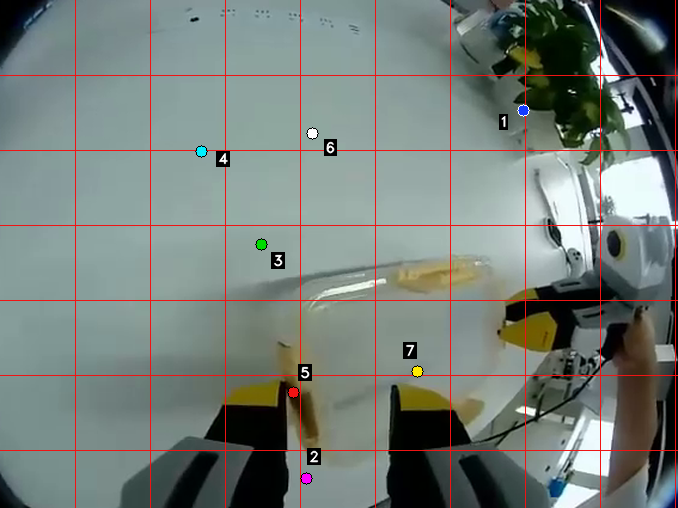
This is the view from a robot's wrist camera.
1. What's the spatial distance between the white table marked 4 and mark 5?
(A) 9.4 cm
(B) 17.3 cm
B
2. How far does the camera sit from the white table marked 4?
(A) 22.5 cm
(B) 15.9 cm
B
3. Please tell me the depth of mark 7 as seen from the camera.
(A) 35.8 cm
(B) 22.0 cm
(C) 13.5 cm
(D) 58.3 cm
B
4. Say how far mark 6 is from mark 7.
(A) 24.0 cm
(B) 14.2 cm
A
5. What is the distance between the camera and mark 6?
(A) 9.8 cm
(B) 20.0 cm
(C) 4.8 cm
B
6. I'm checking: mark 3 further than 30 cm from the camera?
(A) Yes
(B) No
B
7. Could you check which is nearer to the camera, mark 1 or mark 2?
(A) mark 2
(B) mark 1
A
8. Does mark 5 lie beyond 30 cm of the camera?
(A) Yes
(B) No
B
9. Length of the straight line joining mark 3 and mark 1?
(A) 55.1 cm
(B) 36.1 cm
A
